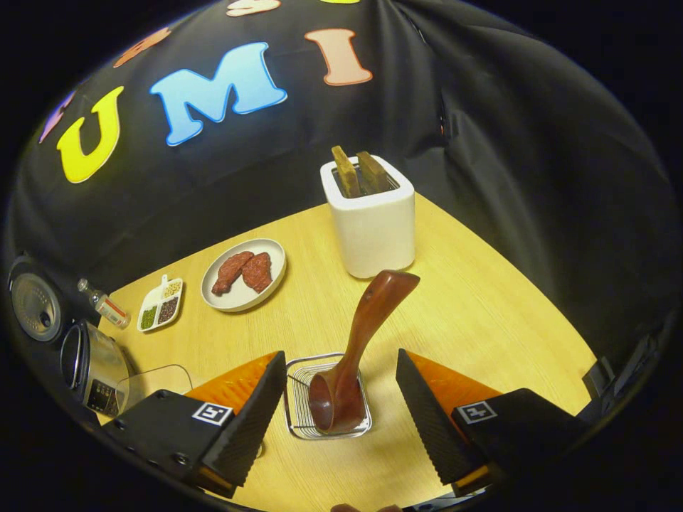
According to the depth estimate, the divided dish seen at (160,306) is 418 mm from the camera.
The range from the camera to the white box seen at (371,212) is 283 mm.
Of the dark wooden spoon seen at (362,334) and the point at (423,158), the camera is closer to the dark wooden spoon seen at (362,334).
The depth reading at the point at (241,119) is 470 mm.
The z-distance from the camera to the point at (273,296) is 397 mm.
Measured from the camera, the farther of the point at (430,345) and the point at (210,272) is the point at (210,272).
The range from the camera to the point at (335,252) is 455 mm.
